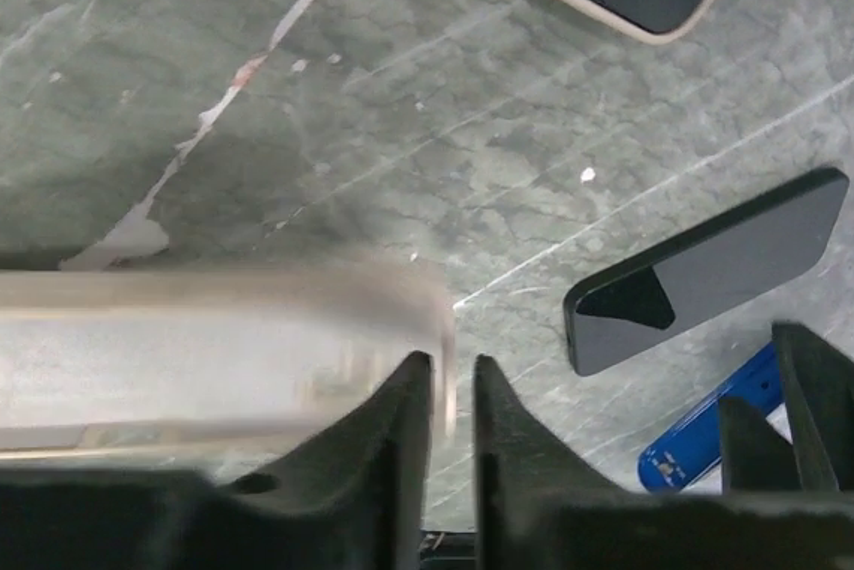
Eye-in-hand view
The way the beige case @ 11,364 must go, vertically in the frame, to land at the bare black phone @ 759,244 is up.
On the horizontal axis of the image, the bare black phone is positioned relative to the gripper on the right.
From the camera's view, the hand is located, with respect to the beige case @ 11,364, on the right.
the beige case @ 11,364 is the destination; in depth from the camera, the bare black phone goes closer
